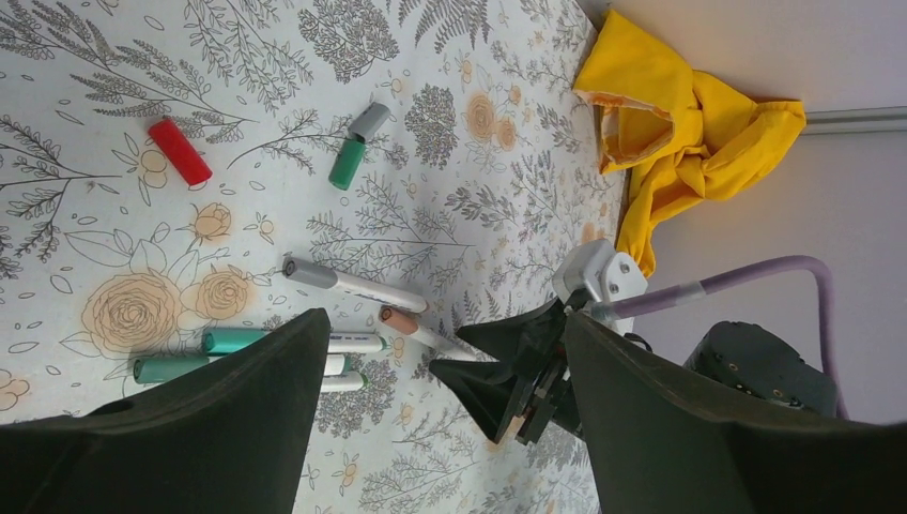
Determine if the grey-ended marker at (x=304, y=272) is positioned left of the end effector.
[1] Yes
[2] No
[1] Yes
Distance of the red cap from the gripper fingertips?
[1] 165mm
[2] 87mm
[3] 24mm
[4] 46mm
[1] 165mm
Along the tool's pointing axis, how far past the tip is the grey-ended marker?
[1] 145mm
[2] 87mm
[2] 87mm
